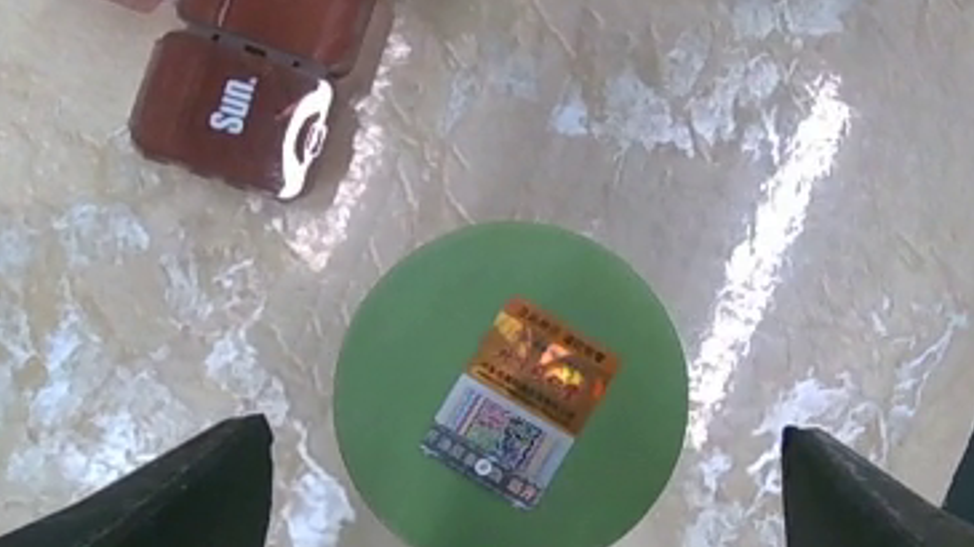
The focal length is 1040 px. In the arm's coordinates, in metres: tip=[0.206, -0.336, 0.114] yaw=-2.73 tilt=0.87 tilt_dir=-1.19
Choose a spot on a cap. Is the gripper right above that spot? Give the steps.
Cap: pixel (409, 348)
Going straight down, the gripper lands at: (522, 446)
Error right in the image ≈ -0.016 m
Error up in the image ≈ 0.014 m
Image right, in the arm's axes = (cos(yaw), sin(yaw)) = (cos(-2.73), sin(-2.73)) = (-0.916, -0.400)
Image up, in the arm's axes = (-sin(yaw), cos(yaw)) = (0.400, -0.916)
Move = error right × image right + error up × image up = -0.016 × (-0.916, -0.400) + 0.014 × (0.400, -0.916) = (0.020, -0.006) m
Goal = tip + move = (0.206, -0.336) + (0.020, -0.006) = (0.226, -0.342) m
Length of the move = √(0.020² + (-0.006)²) = 0.021 m
Lined up (within 0.02 m)? 0.021 ≥ 0.02, so no
